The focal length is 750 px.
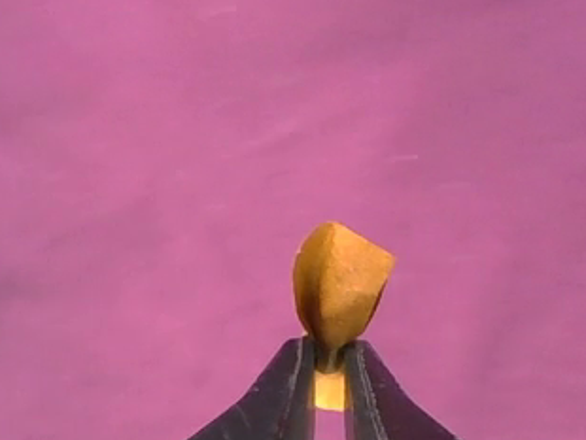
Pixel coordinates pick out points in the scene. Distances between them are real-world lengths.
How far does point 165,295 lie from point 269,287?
5.2 cm

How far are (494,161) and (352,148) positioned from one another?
1.86 inches

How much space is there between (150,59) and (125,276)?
0.361ft

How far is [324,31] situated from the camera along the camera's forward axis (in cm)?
23.1

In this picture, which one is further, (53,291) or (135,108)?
(53,291)

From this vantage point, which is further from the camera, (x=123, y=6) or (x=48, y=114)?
(x=48, y=114)

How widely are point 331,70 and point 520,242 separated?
88 mm

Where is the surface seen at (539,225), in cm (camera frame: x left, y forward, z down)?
(-8.4, 24.8, 0.2)

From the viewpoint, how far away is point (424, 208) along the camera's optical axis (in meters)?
0.26

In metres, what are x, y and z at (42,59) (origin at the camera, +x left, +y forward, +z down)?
(0.088, 0.271, -0.057)

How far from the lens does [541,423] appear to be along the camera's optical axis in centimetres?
30.7

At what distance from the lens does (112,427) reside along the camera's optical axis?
41.1cm

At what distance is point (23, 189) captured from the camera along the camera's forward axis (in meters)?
0.32

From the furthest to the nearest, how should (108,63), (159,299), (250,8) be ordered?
(159,299) → (108,63) → (250,8)

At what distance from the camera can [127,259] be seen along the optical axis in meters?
0.32

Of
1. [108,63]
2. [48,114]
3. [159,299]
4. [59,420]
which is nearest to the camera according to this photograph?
[108,63]

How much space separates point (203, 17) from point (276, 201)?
7.1 cm

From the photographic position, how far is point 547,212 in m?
0.24

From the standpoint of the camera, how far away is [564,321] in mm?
270

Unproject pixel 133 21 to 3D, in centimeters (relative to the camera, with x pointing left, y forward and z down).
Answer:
(5.2, 25.0, -6.5)

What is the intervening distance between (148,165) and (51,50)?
52 millimetres

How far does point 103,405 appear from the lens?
399 millimetres

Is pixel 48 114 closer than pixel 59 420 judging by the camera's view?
Yes
